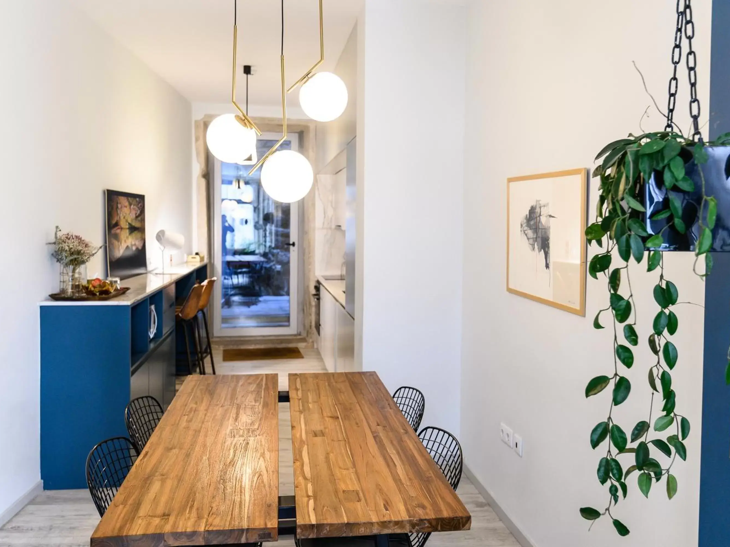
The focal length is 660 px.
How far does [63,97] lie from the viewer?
381 centimetres

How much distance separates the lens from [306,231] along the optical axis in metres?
7.92

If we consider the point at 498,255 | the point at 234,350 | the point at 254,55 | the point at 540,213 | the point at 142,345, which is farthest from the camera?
the point at 234,350

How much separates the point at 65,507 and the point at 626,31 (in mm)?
3404

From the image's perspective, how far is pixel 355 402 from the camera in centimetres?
286

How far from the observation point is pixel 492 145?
3523 millimetres

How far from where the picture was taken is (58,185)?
12.3 feet

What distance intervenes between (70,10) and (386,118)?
2.01 m

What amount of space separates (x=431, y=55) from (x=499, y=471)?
2.40 meters

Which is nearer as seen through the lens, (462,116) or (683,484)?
(683,484)

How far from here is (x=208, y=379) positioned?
326 centimetres

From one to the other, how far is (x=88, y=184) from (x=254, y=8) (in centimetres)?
154

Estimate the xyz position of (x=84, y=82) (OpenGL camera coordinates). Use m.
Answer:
(-1.78, 1.22, -4.15)

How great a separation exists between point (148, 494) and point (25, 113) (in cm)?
234

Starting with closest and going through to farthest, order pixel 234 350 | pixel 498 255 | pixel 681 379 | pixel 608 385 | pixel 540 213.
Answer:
1. pixel 681 379
2. pixel 608 385
3. pixel 540 213
4. pixel 498 255
5. pixel 234 350

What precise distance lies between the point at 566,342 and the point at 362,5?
2.38m

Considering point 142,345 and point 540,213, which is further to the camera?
point 142,345

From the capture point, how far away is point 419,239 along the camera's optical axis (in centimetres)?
396

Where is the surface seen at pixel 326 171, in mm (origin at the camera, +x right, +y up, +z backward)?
(-390, 1046, -6695)

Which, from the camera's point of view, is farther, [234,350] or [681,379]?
[234,350]

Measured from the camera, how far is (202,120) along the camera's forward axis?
750cm

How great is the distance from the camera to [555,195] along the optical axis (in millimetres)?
2796

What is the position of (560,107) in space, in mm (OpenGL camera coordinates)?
(817, 695, -2749)
